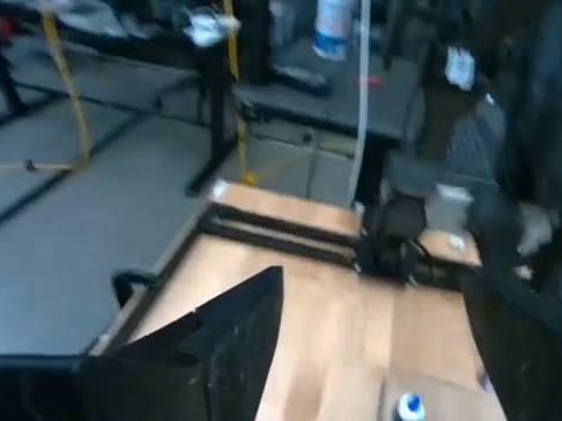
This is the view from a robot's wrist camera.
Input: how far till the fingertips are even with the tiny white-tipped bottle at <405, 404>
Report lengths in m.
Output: Approx. 0.249 metres.
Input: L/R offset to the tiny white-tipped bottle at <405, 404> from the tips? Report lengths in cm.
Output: Right: 7.0 centimetres.
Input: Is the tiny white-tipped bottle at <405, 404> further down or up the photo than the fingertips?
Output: Down.
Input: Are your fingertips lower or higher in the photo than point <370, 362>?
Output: Higher.
